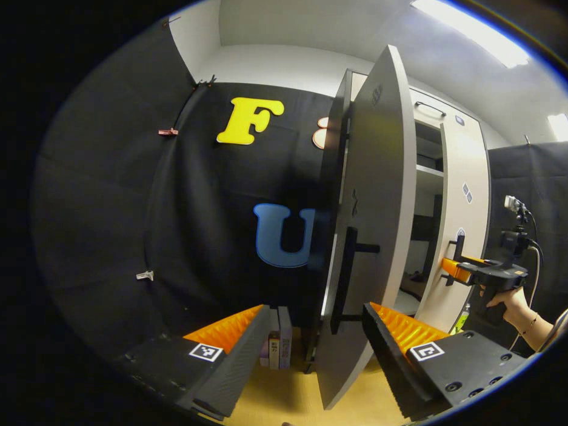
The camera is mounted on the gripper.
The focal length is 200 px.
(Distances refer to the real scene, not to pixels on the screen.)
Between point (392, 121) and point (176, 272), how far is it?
979 mm
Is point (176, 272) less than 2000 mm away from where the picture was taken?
Yep
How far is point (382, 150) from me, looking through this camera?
212 mm
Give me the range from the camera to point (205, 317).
811 mm
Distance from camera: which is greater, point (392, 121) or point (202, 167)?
Point (202, 167)
